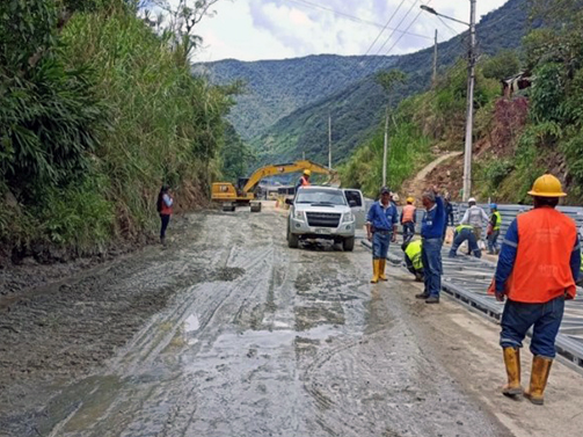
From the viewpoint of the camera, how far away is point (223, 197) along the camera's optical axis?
40.4 meters

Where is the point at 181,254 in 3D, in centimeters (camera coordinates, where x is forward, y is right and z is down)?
(1640, -277, 90)

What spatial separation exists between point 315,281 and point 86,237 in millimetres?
5069

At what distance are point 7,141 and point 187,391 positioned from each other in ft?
20.9

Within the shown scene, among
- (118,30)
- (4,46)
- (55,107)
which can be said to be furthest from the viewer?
(118,30)

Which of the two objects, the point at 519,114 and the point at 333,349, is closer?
the point at 333,349

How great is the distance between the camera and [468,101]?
78.1 feet

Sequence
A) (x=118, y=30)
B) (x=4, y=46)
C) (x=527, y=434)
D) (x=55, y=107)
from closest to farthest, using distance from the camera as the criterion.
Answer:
(x=527, y=434)
(x=4, y=46)
(x=55, y=107)
(x=118, y=30)

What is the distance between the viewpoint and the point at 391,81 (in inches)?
1994

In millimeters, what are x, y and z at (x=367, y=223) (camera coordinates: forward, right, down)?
(12739, 1496, 90)

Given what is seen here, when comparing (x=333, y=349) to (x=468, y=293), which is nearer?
(x=333, y=349)

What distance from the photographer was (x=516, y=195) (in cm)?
2717

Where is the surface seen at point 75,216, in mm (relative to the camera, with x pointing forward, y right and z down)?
(13160, -4341, -47)

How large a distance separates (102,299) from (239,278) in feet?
10.4

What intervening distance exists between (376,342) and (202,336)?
6.66 feet

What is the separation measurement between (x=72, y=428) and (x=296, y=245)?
14398 millimetres

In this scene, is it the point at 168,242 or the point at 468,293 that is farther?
the point at 168,242

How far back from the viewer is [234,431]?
4.60 metres

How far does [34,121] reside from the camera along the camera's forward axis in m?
10.9

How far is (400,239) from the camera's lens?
23.4 m

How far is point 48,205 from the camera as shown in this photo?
1240 centimetres

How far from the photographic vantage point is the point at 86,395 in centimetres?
542

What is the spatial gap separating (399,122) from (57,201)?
4784cm
